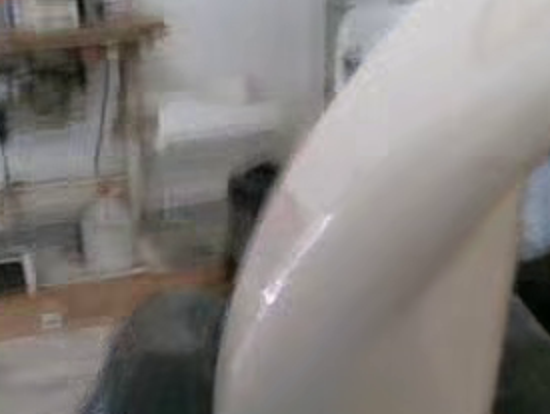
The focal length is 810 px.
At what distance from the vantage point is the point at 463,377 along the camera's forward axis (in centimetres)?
5.8

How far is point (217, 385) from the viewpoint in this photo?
6.1 cm

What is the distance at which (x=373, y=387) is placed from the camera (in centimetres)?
5.7

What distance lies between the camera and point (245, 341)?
2.27 inches

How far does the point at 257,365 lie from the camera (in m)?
0.057
